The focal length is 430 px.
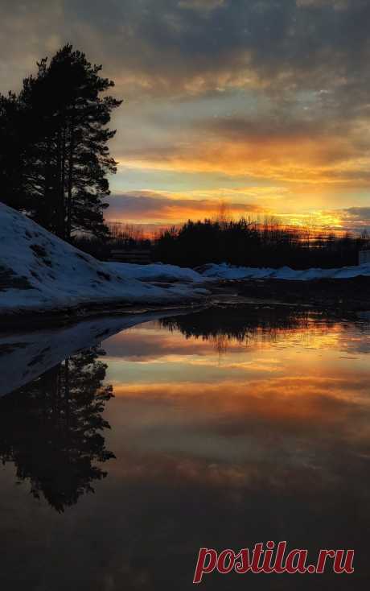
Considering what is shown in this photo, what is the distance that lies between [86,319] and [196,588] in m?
7.89

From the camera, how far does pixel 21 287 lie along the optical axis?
9.02 meters

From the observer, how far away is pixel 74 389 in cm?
380

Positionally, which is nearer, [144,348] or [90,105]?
[144,348]

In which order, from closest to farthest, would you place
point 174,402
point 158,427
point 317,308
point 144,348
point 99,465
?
point 99,465
point 158,427
point 174,402
point 144,348
point 317,308

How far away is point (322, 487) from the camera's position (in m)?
2.06

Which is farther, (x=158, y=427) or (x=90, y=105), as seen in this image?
(x=90, y=105)

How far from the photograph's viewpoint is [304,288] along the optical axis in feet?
72.2

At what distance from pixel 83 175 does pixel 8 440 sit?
68.5ft

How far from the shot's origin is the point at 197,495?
1979 millimetres

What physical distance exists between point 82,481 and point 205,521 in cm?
69

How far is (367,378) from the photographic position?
4207mm

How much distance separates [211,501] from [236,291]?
59.8 feet

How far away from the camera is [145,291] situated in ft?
44.0

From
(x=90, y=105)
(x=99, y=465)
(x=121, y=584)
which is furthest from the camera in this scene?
(x=90, y=105)

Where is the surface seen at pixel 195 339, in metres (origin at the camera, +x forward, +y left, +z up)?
(6.65, -0.15, -0.67)

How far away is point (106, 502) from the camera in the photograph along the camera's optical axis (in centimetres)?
191

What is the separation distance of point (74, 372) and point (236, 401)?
1.80m

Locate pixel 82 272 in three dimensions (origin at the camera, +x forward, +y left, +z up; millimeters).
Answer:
(11875, 2804, 627)

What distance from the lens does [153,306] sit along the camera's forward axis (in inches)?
491

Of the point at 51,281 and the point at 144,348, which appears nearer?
the point at 144,348

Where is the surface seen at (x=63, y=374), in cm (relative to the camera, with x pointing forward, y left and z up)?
(428, 120, -78)

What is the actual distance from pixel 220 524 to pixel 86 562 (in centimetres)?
54
